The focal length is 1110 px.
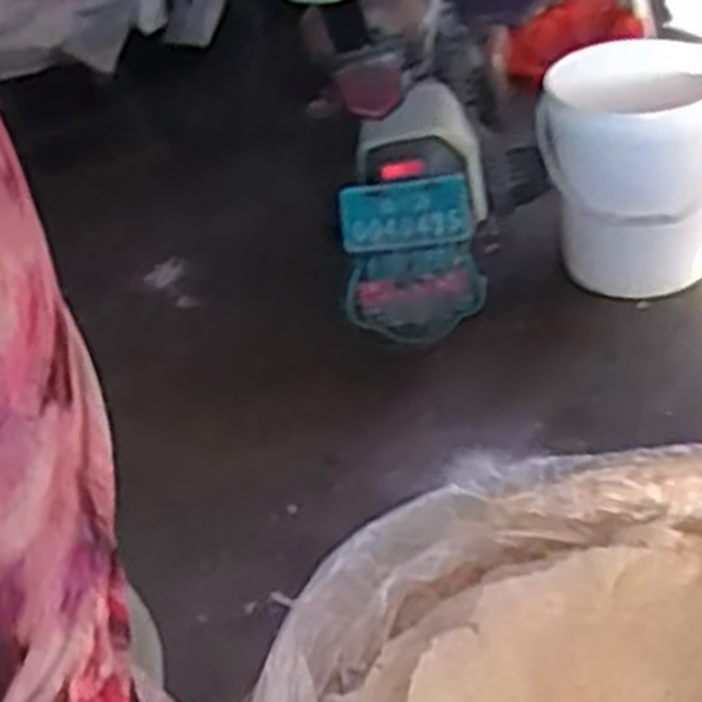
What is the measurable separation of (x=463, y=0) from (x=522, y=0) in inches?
4.26

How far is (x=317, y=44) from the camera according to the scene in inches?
58.47

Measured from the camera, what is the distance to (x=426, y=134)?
5.427 feet

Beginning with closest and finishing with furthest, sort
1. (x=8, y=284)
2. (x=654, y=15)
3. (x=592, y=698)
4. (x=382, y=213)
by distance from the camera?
(x=8, y=284) → (x=592, y=698) → (x=382, y=213) → (x=654, y=15)

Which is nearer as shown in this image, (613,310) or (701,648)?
(701,648)

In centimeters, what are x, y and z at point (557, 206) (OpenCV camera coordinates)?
(35.4, -24.7, 189.0)

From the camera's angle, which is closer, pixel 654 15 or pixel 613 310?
pixel 613 310

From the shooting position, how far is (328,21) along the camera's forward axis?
57.84 inches

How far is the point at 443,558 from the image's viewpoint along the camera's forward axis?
769mm

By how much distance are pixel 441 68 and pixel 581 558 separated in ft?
4.177

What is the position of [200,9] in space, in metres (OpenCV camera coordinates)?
(-0.330, -0.753, 2.465)

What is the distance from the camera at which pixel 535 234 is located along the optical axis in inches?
77.44

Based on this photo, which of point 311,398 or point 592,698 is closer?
point 592,698

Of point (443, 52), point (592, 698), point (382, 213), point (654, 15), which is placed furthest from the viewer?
point (654, 15)

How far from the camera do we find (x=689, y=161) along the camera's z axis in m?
1.694

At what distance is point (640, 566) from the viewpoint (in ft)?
2.540

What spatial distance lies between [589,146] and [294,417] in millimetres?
652

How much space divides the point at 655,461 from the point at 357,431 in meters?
0.984

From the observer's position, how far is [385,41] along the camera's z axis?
1.516m

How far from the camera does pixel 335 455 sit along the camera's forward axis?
1.725 metres

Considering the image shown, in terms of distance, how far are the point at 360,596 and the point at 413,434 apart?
99.3 cm

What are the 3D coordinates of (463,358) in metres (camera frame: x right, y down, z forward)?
(0.199, 0.013, 1.961)

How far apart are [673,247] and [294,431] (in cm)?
68.1
